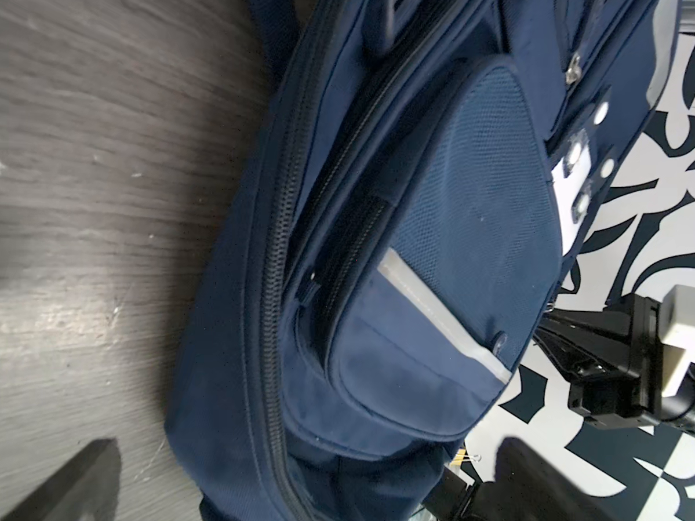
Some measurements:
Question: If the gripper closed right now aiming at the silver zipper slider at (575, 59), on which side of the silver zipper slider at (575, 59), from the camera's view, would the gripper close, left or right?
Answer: left

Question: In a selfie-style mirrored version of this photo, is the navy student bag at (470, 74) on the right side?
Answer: no

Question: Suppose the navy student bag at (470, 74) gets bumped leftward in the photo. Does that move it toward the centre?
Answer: yes

